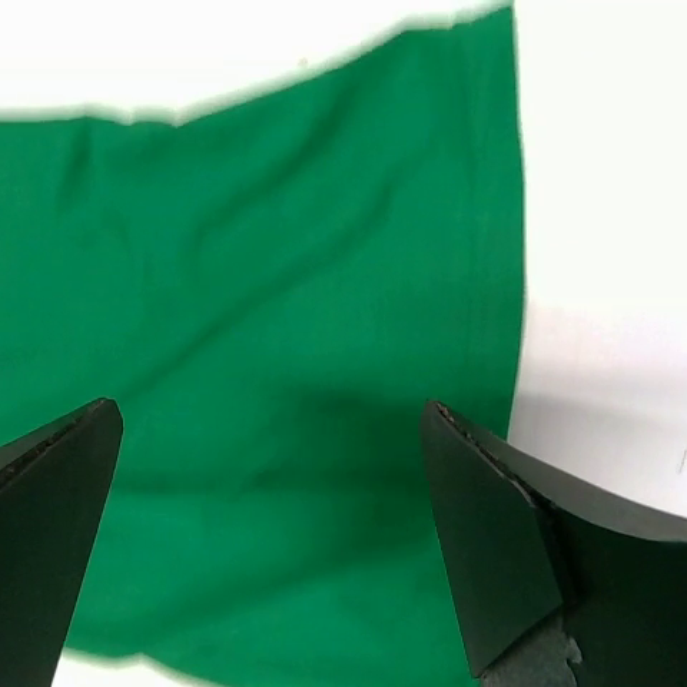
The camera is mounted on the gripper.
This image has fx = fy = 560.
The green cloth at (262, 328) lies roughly 4.2in from the fingertips.
